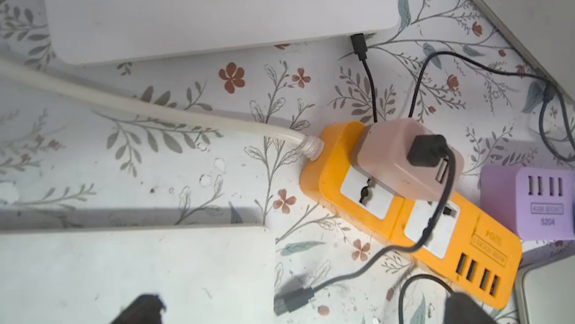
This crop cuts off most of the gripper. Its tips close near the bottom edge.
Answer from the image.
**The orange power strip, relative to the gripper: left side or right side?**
right

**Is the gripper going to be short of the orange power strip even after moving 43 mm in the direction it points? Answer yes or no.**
yes

